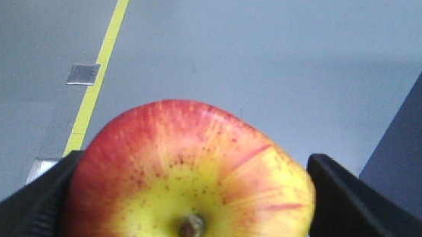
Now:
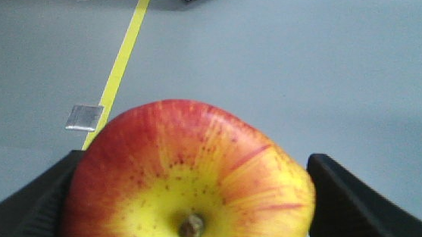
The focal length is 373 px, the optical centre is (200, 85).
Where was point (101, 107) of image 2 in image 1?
[98, 65]
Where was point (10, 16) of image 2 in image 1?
out of view
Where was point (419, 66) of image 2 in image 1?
[380, 18]
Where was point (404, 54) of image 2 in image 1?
[367, 8]
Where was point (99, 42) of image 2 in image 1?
[92, 12]
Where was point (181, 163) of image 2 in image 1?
moved
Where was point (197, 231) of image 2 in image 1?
moved
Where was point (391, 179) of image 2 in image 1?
[357, 108]
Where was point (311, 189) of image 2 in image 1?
on the gripper
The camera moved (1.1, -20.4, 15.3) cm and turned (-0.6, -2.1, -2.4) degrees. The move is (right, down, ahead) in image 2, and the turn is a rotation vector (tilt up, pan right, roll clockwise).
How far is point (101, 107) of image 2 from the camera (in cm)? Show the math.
Match in image 1: (98, 65)
Lens distortion: small
Without the rotation = (98, 65) rotated by (0.6, 2.1, 2.4) degrees = (113, 57)
Shift in y = 57 − 107 = -50 px
Pixels from centre = 57 − 85 = -28 px
Depth = (focal length × move down − pixels from centre × move ahead) / shift = (373 × (-20.4) − (-28) × 15.3) / (-50) = (-7609.2 − (-428.4)) / (-50) = -7180.8 / (-50) = 143.6 cm
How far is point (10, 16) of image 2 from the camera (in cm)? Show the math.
Match in image 1: out of view, so can't triangulate
Depth ≈ 185.0 cm
